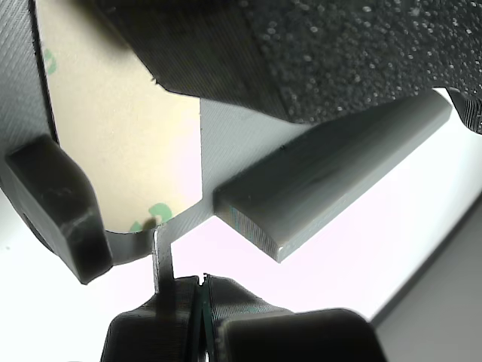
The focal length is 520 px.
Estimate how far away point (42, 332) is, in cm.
18.4
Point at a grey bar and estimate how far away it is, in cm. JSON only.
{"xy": [282, 200], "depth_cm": 12.1}
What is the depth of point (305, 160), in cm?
13.1
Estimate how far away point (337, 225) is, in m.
0.359
